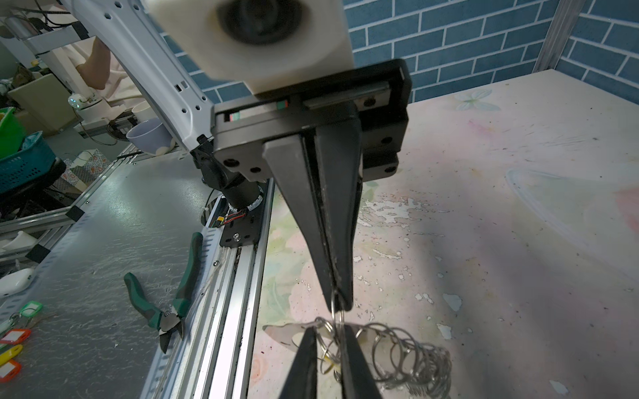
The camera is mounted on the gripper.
From where the picture was taken, the cup at <148, 136> is about 0.65 m away.
Depth-wise, of the spot at <532, 211> and the spot at <386, 52>, the nearer is the spot at <532, 211>.
In this image, the depth of the spot at <543, 302> is roughly 0.25 m.
Of the spot at <515, 208> and the spot at <512, 273>, nearest the camera position is the spot at <512, 273>.
As the crow flies, the cup at <148, 136> to the spot at <543, 302> is 0.91 m.
The spot at <429, 265> appears at a camera distance of 0.30 m.
The spot at <111, 205> has a depth from the camera of 0.57 m.
